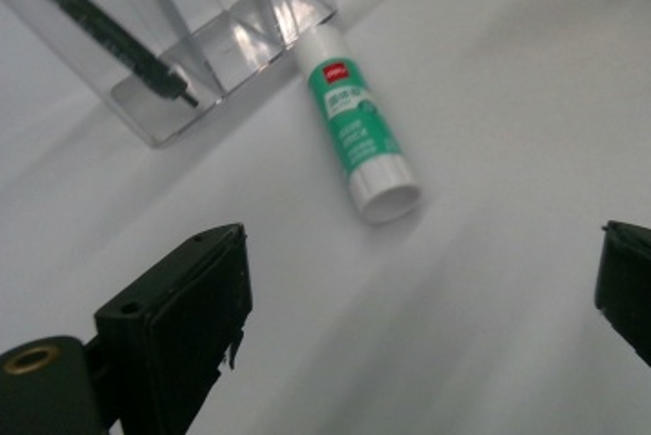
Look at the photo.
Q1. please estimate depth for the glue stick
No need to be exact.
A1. 6 inches

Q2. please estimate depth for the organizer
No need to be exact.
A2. 8 inches

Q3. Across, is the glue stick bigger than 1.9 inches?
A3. No

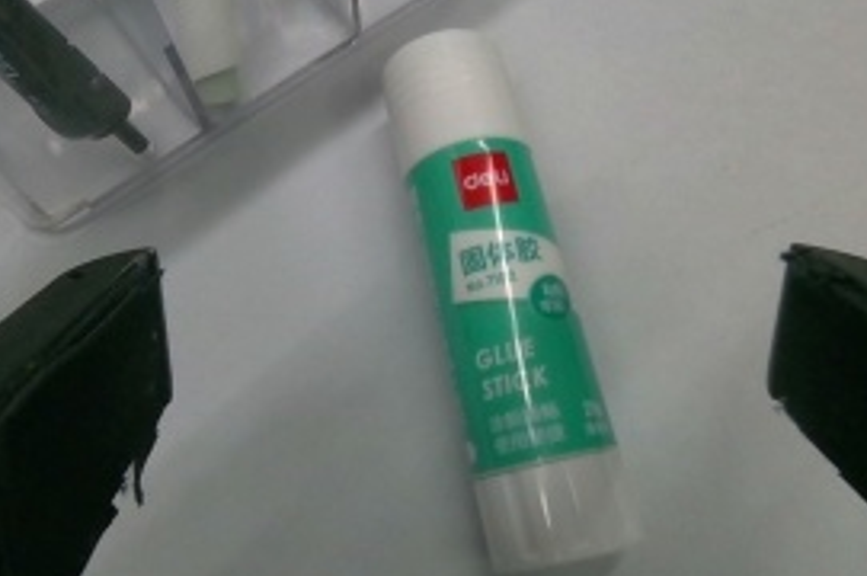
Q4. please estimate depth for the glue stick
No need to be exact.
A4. 4 inches

